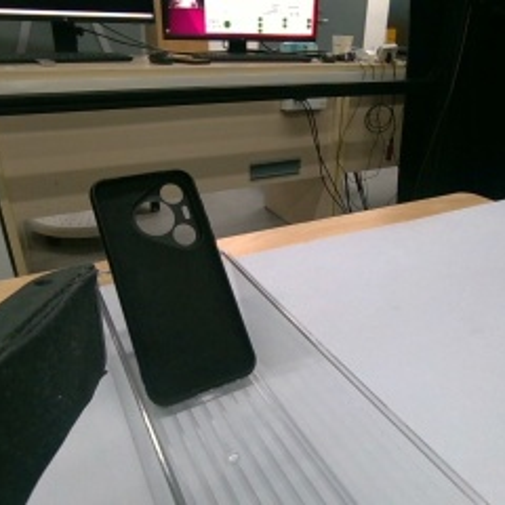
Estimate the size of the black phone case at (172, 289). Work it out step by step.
Actual span ≈ 16.3 cm
Endpoints: (135, 176), (205, 388)
Span in the image = √((205 − 135)² + (388 − 176)²) = 223 px
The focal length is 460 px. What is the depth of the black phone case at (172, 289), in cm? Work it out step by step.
Depth = focal length × actual span / span in the image = 460 × 16.3 / 223 = 33.6 cm
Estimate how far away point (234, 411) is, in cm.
30.1
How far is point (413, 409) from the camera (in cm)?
30.6
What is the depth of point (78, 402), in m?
0.082
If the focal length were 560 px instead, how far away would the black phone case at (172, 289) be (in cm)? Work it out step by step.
Depth = focal length × actual span / span in the image = 560 × 16.3 / 223 = 40.9 cm
